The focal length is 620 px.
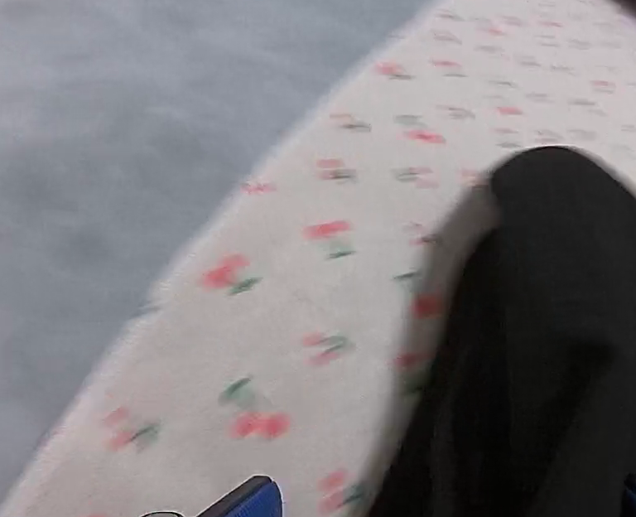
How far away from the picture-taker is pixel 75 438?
134 millimetres

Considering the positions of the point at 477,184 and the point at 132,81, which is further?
the point at 477,184

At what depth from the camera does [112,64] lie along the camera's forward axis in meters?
0.21

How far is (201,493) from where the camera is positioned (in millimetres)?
139

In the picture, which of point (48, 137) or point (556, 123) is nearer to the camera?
point (48, 137)

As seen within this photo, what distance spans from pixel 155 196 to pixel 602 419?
13.7cm

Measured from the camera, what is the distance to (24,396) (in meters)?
0.13

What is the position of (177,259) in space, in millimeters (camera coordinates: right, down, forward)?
(-40, 0, 174)

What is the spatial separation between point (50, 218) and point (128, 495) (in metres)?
0.08

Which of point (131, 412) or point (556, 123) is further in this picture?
point (556, 123)

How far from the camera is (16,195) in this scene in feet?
0.53

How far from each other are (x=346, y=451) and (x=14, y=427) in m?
0.09

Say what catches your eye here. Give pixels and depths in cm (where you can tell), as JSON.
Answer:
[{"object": "pants", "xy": [615, 358]}, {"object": "grey blanket", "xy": [34, 109], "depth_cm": 17.9}]

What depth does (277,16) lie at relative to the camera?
0.27 meters

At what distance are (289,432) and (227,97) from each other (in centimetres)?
12.6

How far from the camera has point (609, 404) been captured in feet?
0.41

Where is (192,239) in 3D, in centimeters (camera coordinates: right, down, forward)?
(-3.7, -0.6, 17.9)

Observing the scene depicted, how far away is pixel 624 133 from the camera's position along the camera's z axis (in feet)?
1.14
